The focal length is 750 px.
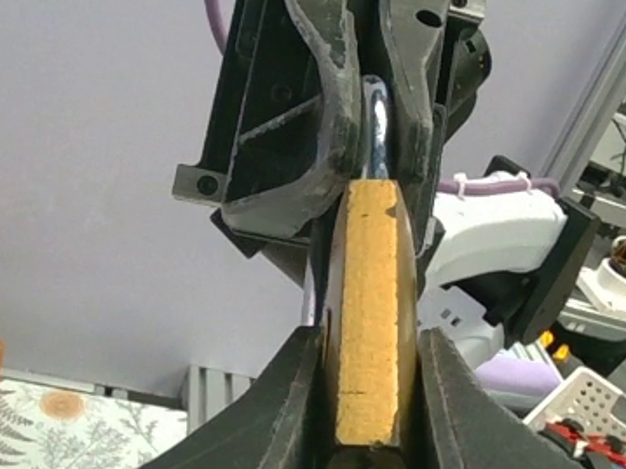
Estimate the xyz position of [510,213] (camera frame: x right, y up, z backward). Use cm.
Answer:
(12.8, 1.3, -47.5)

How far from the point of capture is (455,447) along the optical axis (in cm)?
8.6

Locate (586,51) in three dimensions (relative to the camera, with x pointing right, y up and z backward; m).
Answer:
(0.283, 0.189, -0.752)

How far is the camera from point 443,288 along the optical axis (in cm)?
57.9

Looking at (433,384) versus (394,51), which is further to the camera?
(394,51)

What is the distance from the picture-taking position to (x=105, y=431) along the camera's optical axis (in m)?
0.738

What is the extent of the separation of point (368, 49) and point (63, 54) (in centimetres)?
56.2

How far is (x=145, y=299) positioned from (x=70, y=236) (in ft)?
0.338

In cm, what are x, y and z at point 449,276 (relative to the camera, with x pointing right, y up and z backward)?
(8.1, -2.5, -44.0)

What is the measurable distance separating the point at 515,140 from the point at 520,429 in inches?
28.87

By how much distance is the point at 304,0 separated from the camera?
0.199m

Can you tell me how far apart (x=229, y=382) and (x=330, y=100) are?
741mm

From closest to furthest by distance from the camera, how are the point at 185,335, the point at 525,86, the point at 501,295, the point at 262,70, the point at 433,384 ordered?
1. the point at 433,384
2. the point at 262,70
3. the point at 501,295
4. the point at 525,86
5. the point at 185,335

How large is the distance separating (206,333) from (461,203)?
1.535 feet

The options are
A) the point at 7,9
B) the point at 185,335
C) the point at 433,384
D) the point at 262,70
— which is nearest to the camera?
the point at 433,384

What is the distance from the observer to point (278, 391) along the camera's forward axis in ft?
0.350

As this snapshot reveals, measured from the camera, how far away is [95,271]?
31.30 inches

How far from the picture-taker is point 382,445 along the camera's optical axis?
0.105m

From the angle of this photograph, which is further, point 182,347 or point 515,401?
point 515,401

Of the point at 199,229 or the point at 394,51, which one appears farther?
the point at 199,229

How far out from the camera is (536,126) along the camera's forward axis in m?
0.784

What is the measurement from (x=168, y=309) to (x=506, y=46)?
0.451m

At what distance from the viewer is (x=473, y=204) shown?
1.511 ft
